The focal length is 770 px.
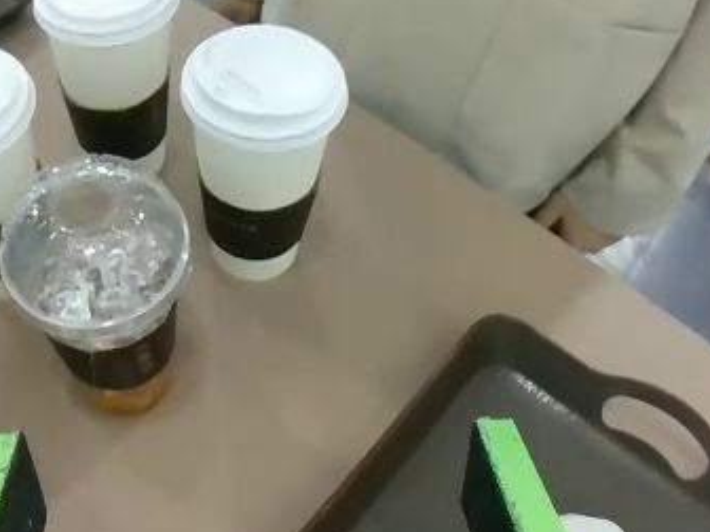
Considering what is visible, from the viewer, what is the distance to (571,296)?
0.543 m

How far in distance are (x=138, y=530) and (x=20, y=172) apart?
0.212 meters

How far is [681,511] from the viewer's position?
45.8 centimetres

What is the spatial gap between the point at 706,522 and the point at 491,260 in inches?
9.51

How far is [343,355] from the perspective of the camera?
19.40 inches

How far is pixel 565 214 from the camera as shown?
0.643 meters

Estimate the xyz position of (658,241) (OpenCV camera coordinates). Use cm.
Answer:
(74.4, -5.1, 178.3)

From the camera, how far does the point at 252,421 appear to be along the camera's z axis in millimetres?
460

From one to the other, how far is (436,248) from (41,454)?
0.303 m

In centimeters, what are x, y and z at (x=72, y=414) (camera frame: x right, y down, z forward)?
(-17.2, 9.3, 44.3)

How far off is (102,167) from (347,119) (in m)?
0.297

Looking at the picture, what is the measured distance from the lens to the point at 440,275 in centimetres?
53.7

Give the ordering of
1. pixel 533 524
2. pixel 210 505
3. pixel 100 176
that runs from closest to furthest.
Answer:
pixel 533 524
pixel 100 176
pixel 210 505

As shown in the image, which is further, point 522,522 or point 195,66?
point 195,66

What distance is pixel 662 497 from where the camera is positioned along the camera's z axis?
46.2 cm

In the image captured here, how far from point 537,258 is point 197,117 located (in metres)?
0.287

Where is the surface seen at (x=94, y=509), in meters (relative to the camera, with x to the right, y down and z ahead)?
(-0.150, 0.144, 0.414)

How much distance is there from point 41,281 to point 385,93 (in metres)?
0.377

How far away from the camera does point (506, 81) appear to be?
0.545m

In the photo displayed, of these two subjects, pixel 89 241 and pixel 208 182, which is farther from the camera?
pixel 208 182

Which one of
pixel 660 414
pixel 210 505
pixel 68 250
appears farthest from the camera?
pixel 660 414

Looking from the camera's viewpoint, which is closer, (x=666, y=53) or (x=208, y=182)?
(x=208, y=182)

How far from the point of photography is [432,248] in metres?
0.548
